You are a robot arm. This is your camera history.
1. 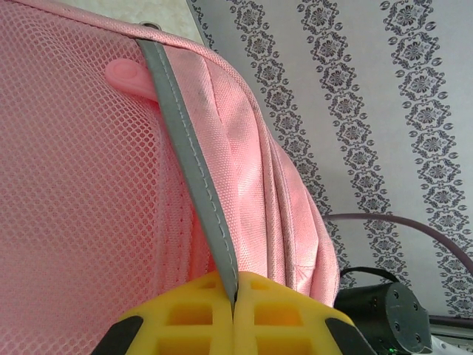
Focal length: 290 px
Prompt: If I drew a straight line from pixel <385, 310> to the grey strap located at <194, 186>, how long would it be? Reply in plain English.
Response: My estimate is 25 centimetres.

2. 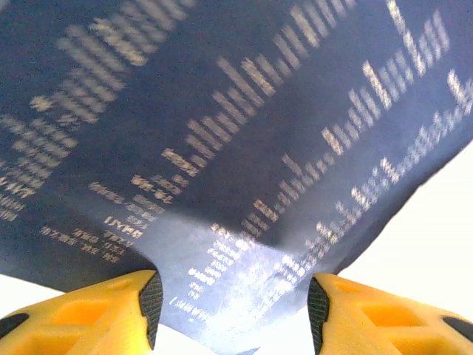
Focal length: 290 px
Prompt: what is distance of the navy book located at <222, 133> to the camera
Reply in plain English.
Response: Roughly 8 centimetres.

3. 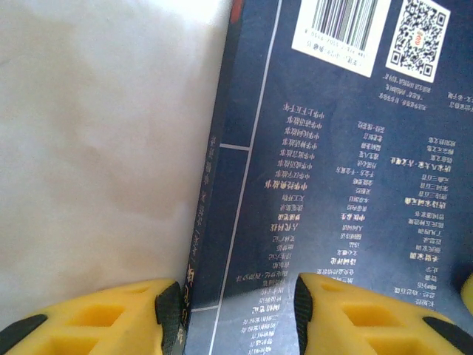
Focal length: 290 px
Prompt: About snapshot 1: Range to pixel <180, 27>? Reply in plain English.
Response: Maybe 54 centimetres.

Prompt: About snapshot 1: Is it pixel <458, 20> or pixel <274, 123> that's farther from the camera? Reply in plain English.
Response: Pixel <274, 123>, I'd say.

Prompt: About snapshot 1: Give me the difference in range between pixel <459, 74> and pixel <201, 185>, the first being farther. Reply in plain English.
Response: by 41 centimetres

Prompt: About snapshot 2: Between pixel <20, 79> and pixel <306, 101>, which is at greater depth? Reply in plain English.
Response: I'd go with pixel <306, 101>.

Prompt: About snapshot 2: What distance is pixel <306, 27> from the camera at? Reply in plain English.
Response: 8 centimetres from the camera.

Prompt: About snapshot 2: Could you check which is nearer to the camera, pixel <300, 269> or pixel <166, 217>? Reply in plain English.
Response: Should be pixel <166, 217>.

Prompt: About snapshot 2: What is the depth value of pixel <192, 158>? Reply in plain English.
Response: Pixel <192, 158> sits about 8 centimetres away.

